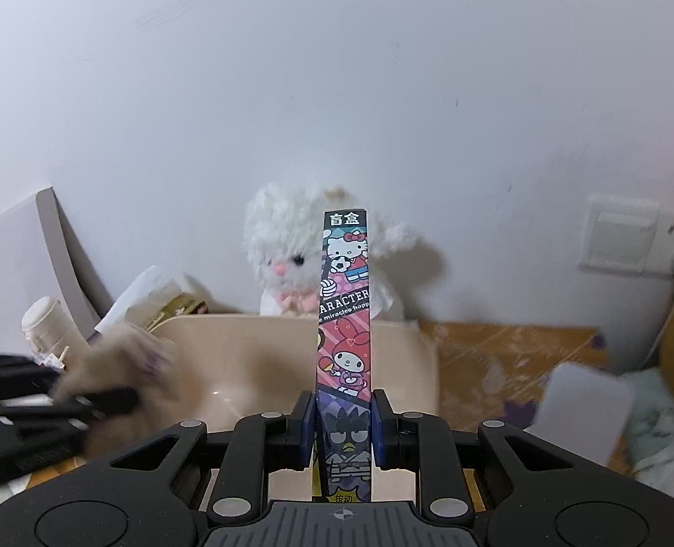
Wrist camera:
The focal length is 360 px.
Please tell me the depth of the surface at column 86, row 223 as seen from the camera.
Around 545 millimeters.

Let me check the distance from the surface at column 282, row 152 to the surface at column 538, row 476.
They're about 388 millimeters apart.

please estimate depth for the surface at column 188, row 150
I'd estimate 417 millimeters.

